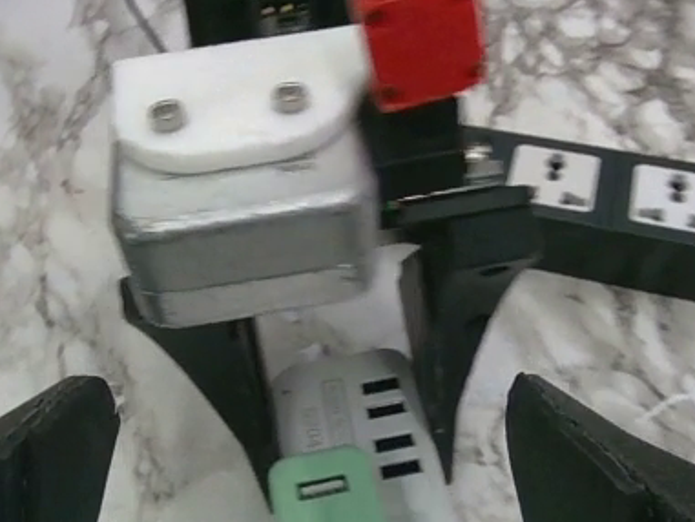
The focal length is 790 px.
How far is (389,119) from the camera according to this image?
0.417 ft

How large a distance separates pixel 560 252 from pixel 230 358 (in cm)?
16.9

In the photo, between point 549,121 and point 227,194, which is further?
point 549,121

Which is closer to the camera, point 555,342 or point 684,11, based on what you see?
point 555,342

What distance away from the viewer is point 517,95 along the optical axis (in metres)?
0.417

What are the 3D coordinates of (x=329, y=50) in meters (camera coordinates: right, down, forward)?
(-0.003, -0.036, 0.138)

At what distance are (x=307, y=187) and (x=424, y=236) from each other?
0.080m

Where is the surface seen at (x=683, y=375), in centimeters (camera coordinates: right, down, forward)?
(12.8, 4.4, 30.3)

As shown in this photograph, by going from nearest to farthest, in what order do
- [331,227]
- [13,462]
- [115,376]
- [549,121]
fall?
[13,462] → [331,227] → [115,376] → [549,121]

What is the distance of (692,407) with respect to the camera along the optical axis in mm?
293

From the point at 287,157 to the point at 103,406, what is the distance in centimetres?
5.9

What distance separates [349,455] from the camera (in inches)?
7.89

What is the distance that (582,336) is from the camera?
31.6 cm

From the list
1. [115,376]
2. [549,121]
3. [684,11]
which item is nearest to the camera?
[115,376]

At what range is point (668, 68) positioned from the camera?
1.407 feet

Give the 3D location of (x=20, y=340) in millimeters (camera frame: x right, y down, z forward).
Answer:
(-135, 33, 322)

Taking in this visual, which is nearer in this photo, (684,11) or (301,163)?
(301,163)

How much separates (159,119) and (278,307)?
0.120ft

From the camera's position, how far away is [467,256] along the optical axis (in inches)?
7.33

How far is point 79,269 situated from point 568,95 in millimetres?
259

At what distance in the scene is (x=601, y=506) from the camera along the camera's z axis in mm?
96

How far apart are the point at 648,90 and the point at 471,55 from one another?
0.332m

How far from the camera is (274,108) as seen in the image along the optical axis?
12.8 cm
